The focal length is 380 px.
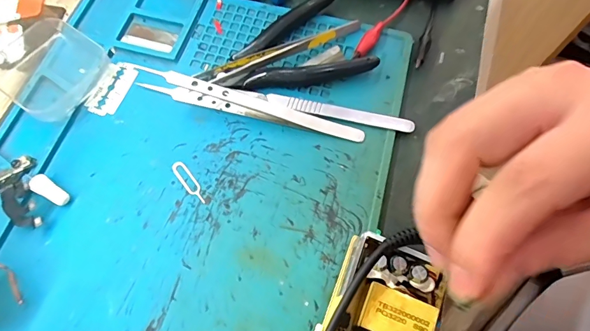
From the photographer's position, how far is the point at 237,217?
0.750 feet

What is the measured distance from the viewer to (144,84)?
0.862ft

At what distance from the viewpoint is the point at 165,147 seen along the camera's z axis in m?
0.247

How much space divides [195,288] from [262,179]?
7.4 cm

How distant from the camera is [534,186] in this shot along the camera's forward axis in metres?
0.118

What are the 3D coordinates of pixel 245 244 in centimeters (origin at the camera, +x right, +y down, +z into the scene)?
(-2.9, 4.6, 22.2)

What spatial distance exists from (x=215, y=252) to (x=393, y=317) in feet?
0.339

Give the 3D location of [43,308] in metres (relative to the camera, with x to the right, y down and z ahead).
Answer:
(-0.138, 0.078, 0.208)

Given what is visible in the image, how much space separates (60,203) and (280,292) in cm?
14.1

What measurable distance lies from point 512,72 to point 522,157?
1043mm

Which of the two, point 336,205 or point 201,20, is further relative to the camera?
point 201,20

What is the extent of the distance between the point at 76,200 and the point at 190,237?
7.5 centimetres

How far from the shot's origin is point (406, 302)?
18.5 centimetres

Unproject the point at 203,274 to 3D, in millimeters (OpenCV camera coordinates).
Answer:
(-52, 62, 216)

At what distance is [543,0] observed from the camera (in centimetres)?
88.1

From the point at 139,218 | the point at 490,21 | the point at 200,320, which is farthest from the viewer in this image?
the point at 490,21

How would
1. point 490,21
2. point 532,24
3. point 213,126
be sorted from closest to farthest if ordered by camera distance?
1. point 213,126
2. point 532,24
3. point 490,21

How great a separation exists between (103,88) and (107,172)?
6.4 cm

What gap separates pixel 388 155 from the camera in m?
0.244

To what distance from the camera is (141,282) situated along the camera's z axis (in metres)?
0.214

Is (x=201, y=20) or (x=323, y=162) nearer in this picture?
(x=323, y=162)

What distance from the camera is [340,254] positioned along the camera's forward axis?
21.9 cm

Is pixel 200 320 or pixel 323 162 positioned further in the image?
pixel 323 162
